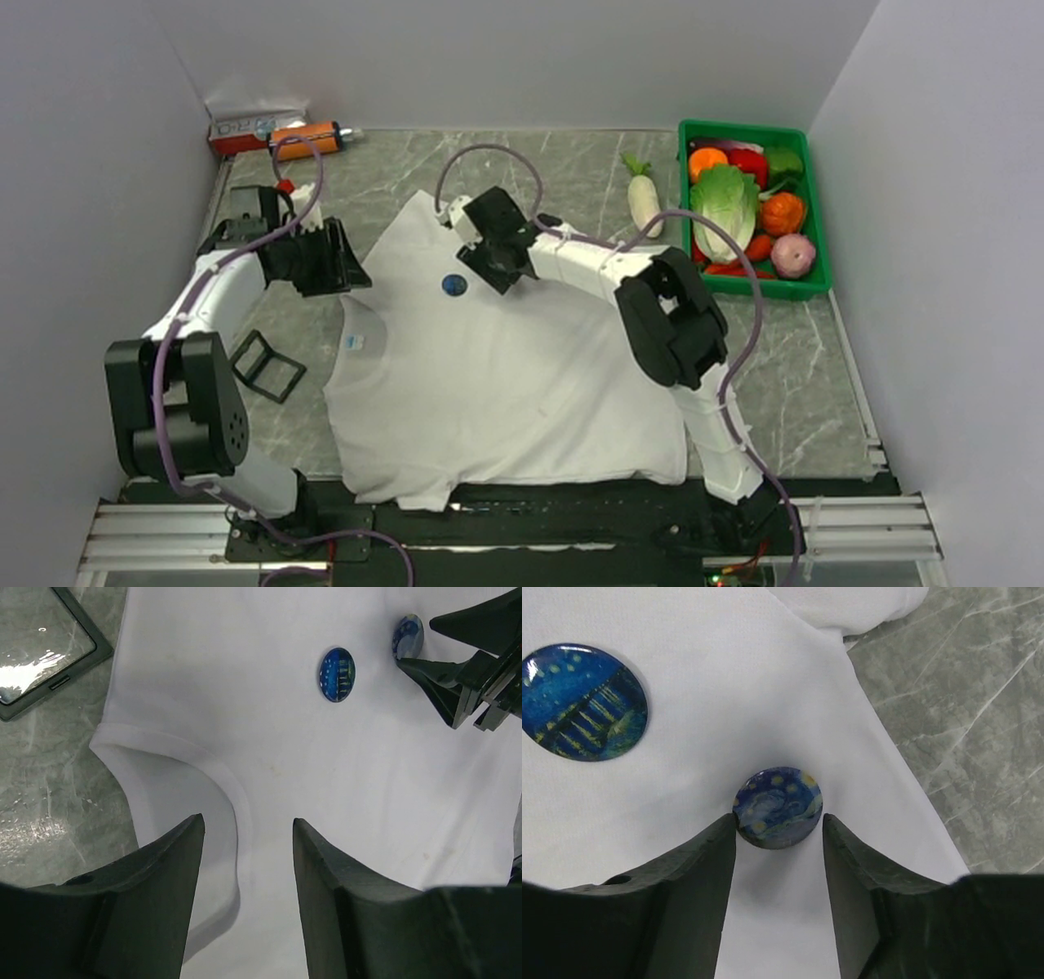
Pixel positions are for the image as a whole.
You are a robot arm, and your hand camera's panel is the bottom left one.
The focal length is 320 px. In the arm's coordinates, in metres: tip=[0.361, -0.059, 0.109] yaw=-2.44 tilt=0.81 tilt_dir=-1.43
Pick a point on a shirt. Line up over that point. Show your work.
Shirt: at (269, 791)
Going straight down, the gripper lands at: (188, 783)
Offset right in the image ~ 0.068 m
Offset up in the image ~ -0.014 m
Image right, in the arm's axes = (cos(yaw), sin(yaw)) = (cos(-2.44), sin(-2.44)) = (-0.764, -0.645)
Image up, in the arm's axes = (-sin(yaw), cos(yaw)) = (0.645, -0.764)
Move = offset right * image right + offset up * image up = 0.068 * (-0.764, -0.645) + (-0.014) * (0.645, -0.764) = (-0.061, -0.033) m
Target = tip + move = (0.361, -0.059) + (-0.061, -0.033) = (0.300, -0.092) m
Distance to move = sqrt((-0.061)**2 + (-0.033)**2) = 0.069 m
Lined up before moving (within 0.02 m)? 0.069 >= 0.02, so no
